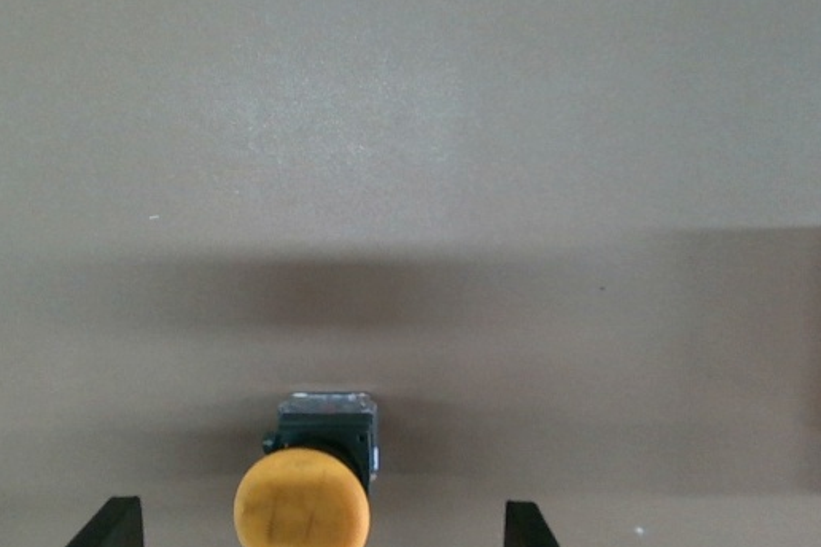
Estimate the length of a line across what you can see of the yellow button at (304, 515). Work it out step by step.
Actual size ≈ 3.8 cm
Opposite edges: (234, 515), (368, 515)
Apparent size = 368 - 234 = 134 px
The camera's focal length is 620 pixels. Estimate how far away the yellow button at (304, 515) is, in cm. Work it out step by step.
Depth = focal length * actual size / apparent size = 620 * 3.8 / 134 = 17.6 cm
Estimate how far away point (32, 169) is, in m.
0.235
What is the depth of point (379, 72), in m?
0.233
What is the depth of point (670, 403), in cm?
25.3
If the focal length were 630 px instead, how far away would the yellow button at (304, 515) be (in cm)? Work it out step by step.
Depth = focal length * actual size / apparent size = 630 * 3.8 / 134 = 17.9 cm
